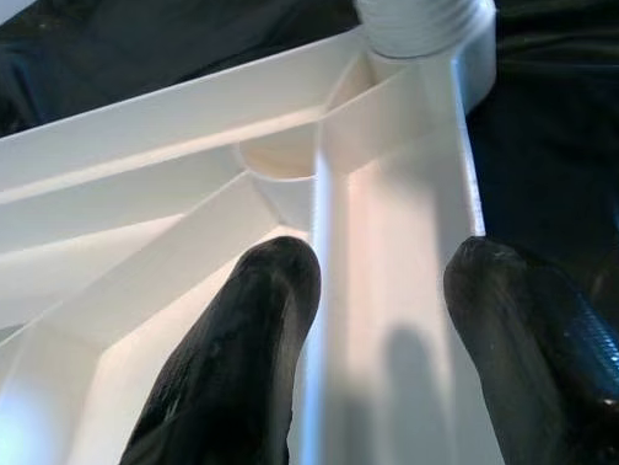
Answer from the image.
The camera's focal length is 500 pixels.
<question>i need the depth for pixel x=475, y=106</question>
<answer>18.7 cm.</answer>
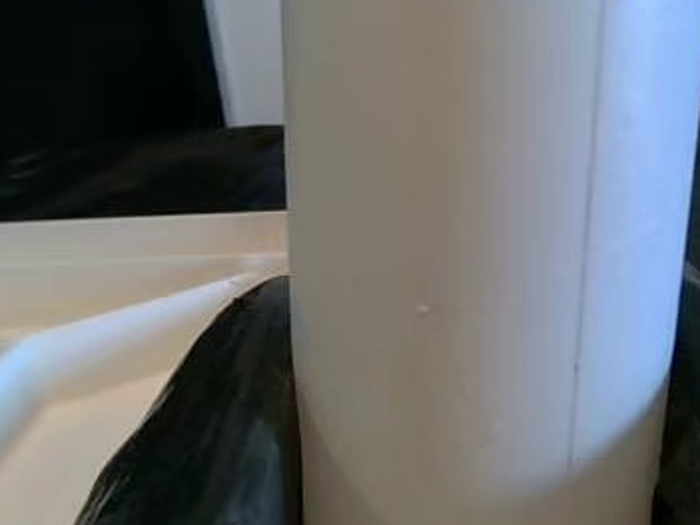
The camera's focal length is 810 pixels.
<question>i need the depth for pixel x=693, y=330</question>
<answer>7.1 cm.</answer>
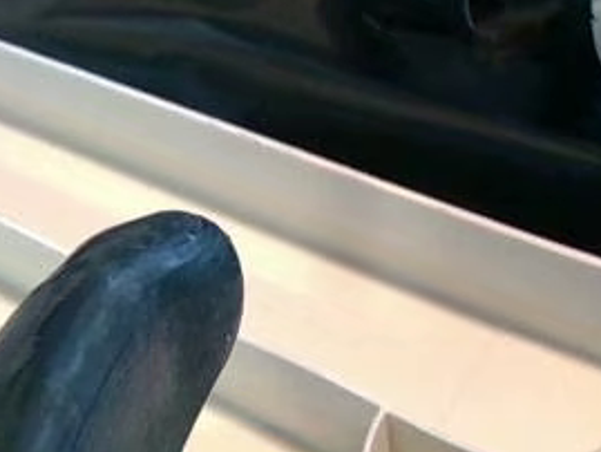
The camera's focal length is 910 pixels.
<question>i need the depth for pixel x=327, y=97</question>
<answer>26.7 cm.</answer>
